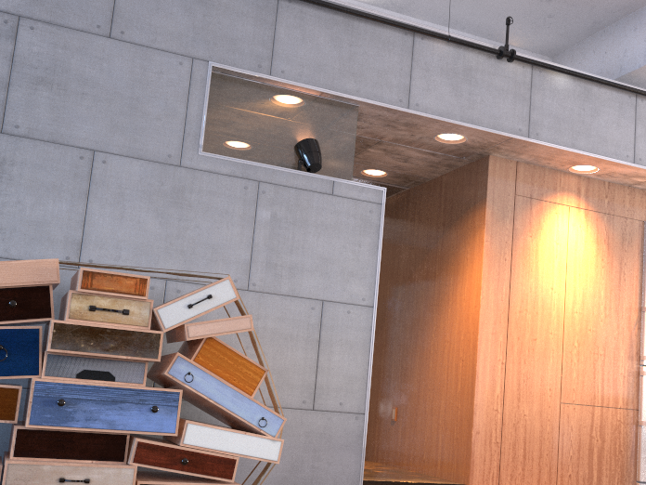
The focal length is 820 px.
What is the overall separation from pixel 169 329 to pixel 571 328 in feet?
12.1

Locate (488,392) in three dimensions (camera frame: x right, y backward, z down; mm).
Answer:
(1265, -6183, 1144)

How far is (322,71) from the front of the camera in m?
5.49

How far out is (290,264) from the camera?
5.22 m

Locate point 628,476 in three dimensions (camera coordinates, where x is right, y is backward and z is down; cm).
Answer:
(251, -656, 191)

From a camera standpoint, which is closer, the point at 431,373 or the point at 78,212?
the point at 78,212

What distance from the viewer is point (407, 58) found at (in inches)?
227

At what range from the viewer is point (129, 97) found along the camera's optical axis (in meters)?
5.00

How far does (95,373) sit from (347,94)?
101 inches

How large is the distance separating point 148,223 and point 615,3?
4084mm

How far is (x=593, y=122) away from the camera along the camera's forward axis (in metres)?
6.29

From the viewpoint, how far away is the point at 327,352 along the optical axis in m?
5.23

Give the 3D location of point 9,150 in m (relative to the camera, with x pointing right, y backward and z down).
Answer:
(-1.75, -4.71, -0.51)

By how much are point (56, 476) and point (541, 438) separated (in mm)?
3861

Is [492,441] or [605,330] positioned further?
[605,330]

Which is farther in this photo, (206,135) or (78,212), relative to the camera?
(206,135)

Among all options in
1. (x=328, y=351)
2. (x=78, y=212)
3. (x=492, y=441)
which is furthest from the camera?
(x=492, y=441)

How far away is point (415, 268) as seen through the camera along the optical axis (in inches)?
290

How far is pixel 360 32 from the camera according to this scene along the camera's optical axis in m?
5.64

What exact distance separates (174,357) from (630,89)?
4.21m

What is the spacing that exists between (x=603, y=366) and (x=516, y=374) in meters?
0.86

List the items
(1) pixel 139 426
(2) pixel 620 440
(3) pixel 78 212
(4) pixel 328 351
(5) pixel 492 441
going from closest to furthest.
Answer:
(1) pixel 139 426, (3) pixel 78 212, (4) pixel 328 351, (5) pixel 492 441, (2) pixel 620 440

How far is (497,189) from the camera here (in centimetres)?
647
